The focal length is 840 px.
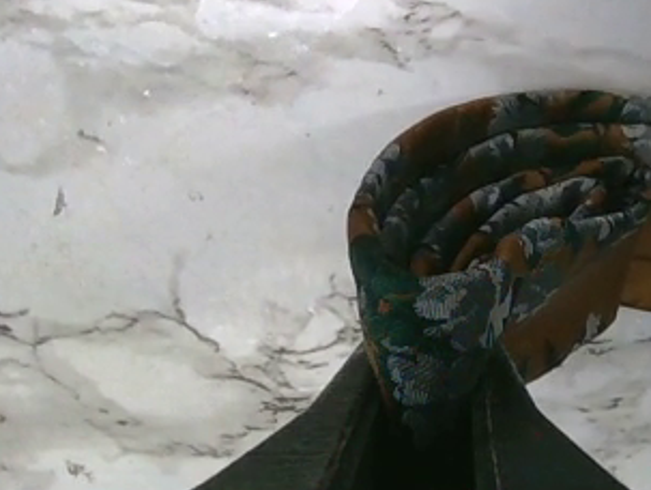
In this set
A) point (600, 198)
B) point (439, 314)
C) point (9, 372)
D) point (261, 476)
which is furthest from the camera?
point (9, 372)

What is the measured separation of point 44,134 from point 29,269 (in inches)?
1.42

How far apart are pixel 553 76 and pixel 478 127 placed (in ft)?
0.132

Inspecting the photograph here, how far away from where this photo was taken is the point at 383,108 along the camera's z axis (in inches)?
8.00

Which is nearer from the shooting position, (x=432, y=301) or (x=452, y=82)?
(x=432, y=301)

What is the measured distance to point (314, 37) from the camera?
20.2cm

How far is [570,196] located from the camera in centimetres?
16.6

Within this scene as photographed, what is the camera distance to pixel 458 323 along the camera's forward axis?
0.116 metres

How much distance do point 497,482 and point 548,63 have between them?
133 mm

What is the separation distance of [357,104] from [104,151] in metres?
0.064

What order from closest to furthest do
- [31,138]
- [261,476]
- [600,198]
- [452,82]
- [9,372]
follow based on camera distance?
[261,476] < [600,198] < [452,82] < [31,138] < [9,372]

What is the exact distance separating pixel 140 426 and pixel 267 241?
6.5 cm

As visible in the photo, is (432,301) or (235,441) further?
(235,441)

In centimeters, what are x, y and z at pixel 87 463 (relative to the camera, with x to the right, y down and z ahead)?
(-6.5, 6.0, 24.6)

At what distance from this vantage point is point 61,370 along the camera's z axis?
0.239m

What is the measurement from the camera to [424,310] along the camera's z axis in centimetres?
11.4

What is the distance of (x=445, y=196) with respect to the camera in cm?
15.8

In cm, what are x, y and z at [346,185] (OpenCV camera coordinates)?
(0.6, -1.5, 21.0)

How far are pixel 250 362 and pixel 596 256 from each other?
10.4 centimetres

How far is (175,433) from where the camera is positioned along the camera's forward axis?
0.238 m

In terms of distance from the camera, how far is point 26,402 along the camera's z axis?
0.798 ft

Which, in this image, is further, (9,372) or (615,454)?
(9,372)

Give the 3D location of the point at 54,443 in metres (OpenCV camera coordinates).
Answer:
(-0.073, 0.055, 0.246)
